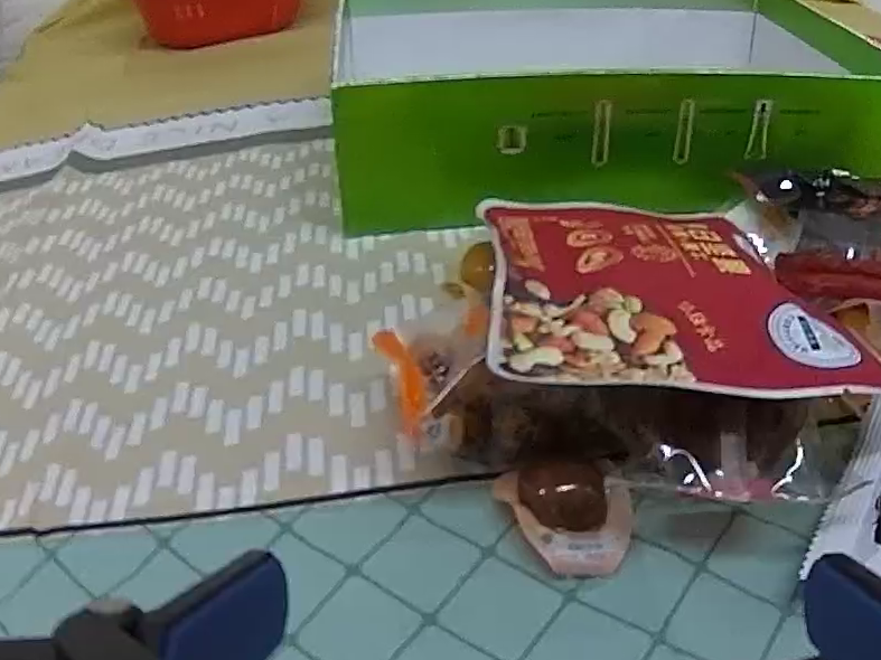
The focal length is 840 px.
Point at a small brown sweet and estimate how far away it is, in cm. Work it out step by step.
Location: (568, 496)
Opposite edges: (518, 497), (606, 497)
Apparent size = 606 - 518 = 88 px
True size ≈ 2.3 cm
Depth = focal length * true size / apparent size = 840 * 2.3 / 88 = 22.0 cm
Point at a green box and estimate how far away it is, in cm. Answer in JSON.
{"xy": [518, 87], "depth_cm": 32.0}
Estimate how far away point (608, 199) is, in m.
0.358
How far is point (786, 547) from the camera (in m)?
0.221
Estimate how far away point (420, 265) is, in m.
0.330
